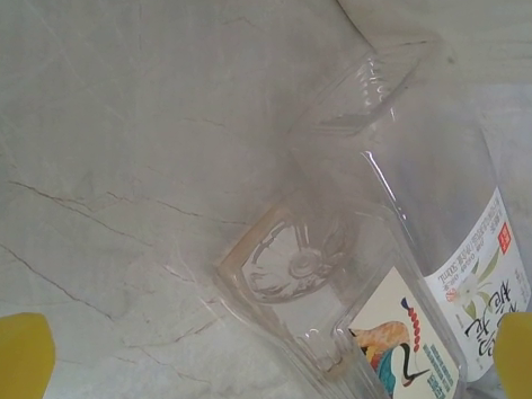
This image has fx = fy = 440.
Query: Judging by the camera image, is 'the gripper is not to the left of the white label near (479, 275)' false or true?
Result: false
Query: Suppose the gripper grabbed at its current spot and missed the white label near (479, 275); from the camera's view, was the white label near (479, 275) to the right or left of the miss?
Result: right
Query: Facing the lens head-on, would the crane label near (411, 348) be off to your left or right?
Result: left
